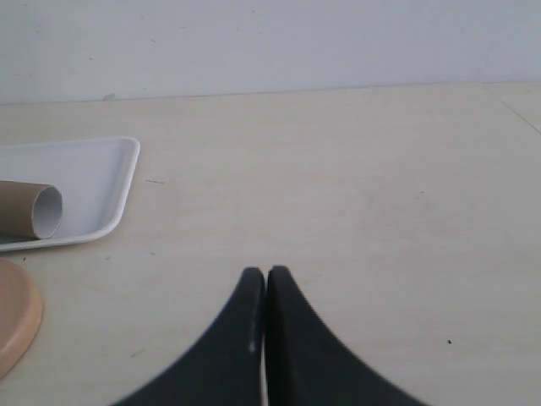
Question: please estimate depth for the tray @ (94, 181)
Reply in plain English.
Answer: The camera sees the tray @ (94, 181) at a depth of 488mm.

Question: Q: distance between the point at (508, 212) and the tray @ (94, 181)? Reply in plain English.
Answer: Straight-line distance, the point at (508, 212) to the tray @ (94, 181): 448mm.

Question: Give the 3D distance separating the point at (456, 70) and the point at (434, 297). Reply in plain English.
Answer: The distance separating the point at (456, 70) and the point at (434, 297) is roughly 491mm.

